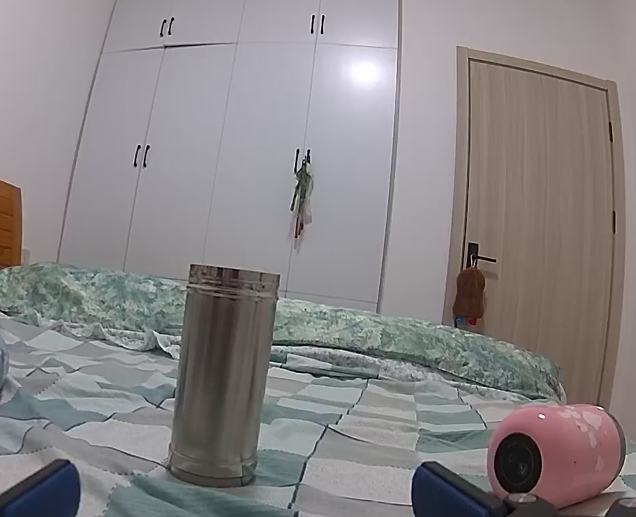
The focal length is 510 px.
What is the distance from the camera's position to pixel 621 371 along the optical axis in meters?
2.098

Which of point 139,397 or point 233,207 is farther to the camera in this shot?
point 233,207

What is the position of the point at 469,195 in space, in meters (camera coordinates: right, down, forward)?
(0.707, -0.306, 2.302)

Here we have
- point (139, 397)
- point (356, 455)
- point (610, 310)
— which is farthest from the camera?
point (610, 310)

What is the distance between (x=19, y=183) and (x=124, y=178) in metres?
0.556

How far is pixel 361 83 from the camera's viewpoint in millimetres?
2428

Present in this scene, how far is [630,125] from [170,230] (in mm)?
2412

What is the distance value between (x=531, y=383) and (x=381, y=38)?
6.462ft

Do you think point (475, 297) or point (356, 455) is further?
point (475, 297)

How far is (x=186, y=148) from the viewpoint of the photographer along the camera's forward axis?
2469 mm

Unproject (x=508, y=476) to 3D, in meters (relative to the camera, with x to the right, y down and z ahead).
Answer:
(0.141, 0.148, 0.324)

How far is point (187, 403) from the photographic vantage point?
31.9 centimetres

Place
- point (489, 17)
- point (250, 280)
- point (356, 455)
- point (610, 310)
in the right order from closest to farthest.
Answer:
point (250, 280) → point (356, 455) → point (610, 310) → point (489, 17)

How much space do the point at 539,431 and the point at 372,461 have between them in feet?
0.506

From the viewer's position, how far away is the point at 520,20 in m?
2.407

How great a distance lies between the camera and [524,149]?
230.9 cm

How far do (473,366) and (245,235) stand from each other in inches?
59.14

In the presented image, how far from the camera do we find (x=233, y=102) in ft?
8.134

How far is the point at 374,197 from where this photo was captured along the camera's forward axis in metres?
2.342

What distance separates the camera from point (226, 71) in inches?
98.74

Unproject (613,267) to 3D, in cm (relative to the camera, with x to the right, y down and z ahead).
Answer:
(143.5, -1.3, 218.8)

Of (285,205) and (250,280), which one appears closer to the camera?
(250,280)

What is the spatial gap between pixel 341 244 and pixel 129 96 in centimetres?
140.2
